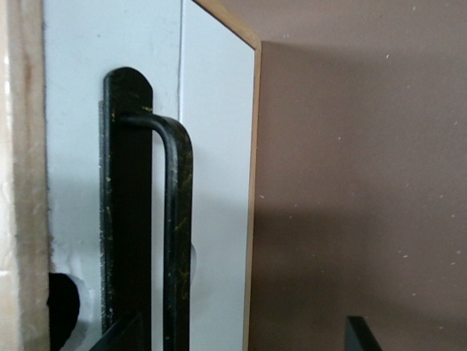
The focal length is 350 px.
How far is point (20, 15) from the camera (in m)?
0.113
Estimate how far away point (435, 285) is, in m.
0.261
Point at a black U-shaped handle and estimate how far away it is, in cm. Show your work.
Location: (130, 120)
Opposite edges: (102, 241), (189, 241)
Apparent span = 189 - 102 = 87 px
True span ~ 3.8 cm
Depth = focal length * true span / apparent span = 350 * 3.8 / 87 = 15.3 cm
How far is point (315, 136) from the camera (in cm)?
28.7
